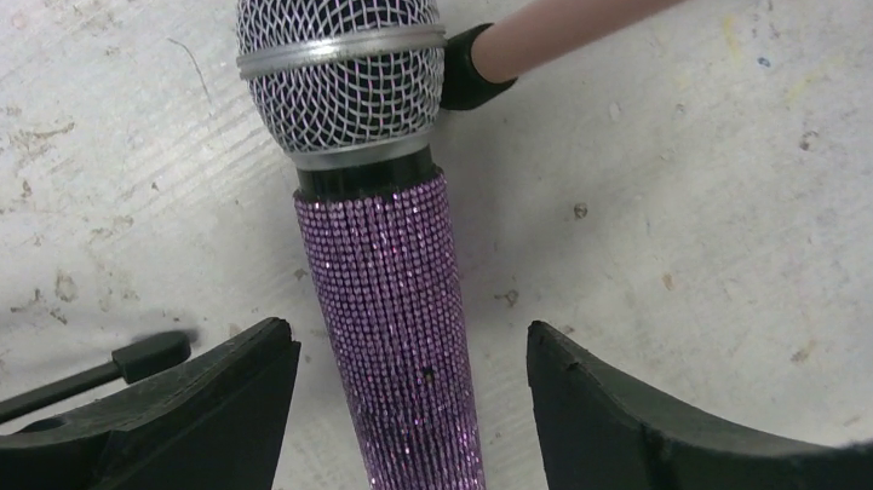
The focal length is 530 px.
Input: Relative to my gripper, is the microphone at x=340, y=34 on the left or the right?
Output: left
Input: Approach-axis distance from fingertips to the microphone at x=340, y=34, please. (Unit: metres)
Output: 0.022 m
